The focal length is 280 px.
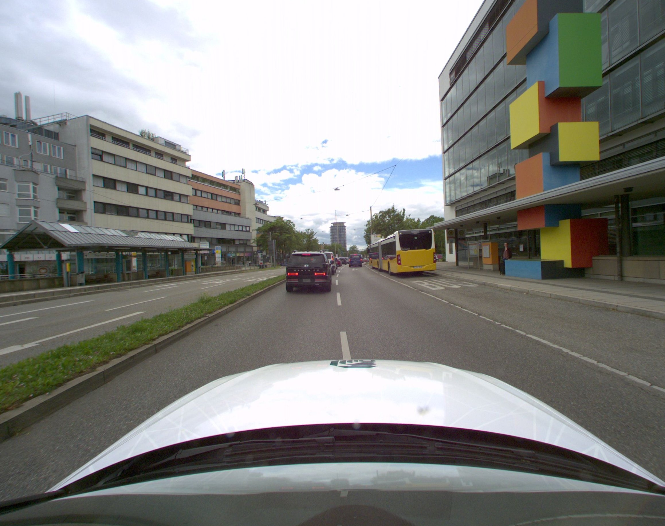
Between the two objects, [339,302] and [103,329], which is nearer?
[103,329]

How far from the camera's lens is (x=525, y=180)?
40.8 ft

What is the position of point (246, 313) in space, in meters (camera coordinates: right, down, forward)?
(-2.29, 1.34, 7.68)

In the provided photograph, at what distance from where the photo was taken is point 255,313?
773cm

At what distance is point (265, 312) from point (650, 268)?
1281 cm

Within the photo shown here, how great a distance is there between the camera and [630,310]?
582 centimetres

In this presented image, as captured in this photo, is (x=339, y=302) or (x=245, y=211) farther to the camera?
(x=245, y=211)

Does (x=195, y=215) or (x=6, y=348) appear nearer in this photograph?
(x=6, y=348)

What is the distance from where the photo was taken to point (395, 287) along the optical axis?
506 inches

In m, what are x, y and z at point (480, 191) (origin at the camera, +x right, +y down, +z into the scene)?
(14.26, -6.81, 25.69)

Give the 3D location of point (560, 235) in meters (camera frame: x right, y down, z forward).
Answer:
(9.90, -1.15, 11.42)

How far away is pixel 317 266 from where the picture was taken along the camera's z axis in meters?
10.8

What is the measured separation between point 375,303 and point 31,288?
23117mm

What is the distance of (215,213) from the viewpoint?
228 ft

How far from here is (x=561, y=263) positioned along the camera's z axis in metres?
11.3

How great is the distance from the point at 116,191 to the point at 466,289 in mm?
52355

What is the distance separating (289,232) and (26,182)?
1812 inches

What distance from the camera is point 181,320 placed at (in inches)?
237

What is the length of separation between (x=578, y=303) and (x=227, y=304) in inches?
374

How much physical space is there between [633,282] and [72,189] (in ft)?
185

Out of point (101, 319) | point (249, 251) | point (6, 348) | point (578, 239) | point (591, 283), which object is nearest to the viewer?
point (6, 348)

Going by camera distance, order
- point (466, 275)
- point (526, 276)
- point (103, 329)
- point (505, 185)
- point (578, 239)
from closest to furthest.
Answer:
point (103, 329) → point (578, 239) → point (526, 276) → point (466, 275) → point (505, 185)

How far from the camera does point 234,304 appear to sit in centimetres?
824
